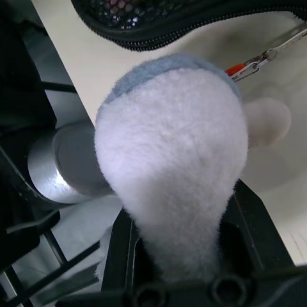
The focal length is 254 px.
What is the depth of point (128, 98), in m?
0.060
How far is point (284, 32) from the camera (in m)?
0.130
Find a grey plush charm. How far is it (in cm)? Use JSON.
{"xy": [170, 173], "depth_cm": 5.5}
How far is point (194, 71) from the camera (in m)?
0.055
